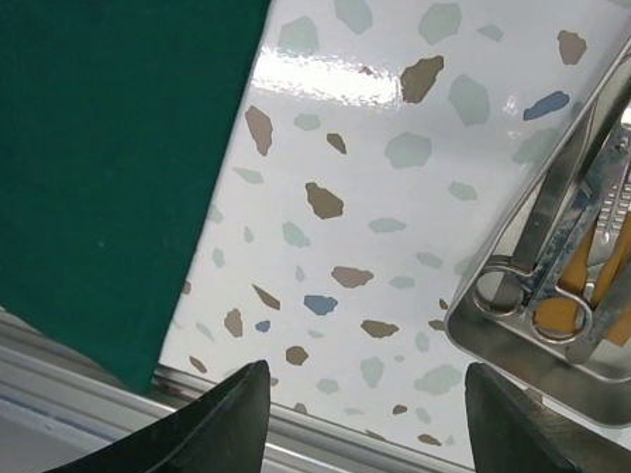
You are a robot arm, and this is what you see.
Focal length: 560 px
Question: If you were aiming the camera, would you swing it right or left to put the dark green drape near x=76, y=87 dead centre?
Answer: Left.

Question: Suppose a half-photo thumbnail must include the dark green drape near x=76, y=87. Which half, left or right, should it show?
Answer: Left.

